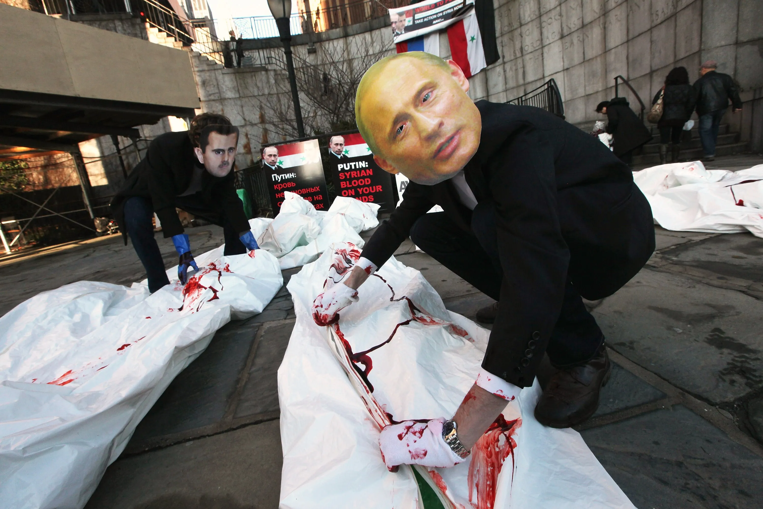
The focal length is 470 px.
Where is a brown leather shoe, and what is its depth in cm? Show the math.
Location: (574, 392)
Endpoints: (541, 423), (609, 358)
Span in the image = √((609 - 541)² + (423 - 358)²) = 94 px
Physical span ≈ 22.3 cm
Distance = focal length × physical span / span in the image = 470 × 22.3 / 94 = 111.5 cm
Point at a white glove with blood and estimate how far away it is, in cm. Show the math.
Location: (416, 445)
Endpoints: (379, 440), (464, 459)
Span in the image = √((464 - 379)² + (459 - 440)²) = 87 px
Physical span ≈ 16.6 cm
Distance = focal length × physical span / span in the image = 470 × 16.6 / 87 = 89.7 cm
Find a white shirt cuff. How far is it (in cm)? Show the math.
Location: (497, 385)
Endpoints: (477, 375), (518, 396)
Span in the image = √((518 - 477)² + (396 - 375)²) = 46 px
Physical span ≈ 8.5 cm
Distance = focal length × physical span / span in the image = 470 × 8.5 / 46 = 86.8 cm
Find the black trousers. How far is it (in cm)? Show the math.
Location: (490, 276)
Endpoints: (423, 215), (595, 351)
Span in the image = √((595 - 423)² + (351 - 215)²) = 219 px
Physical span ≈ 67.1 cm
Distance = focal length × physical span / span in the image = 470 × 67.1 / 219 = 144.0 cm
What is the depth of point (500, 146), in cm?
94.1
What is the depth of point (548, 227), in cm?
86.9
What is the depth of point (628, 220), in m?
1.10
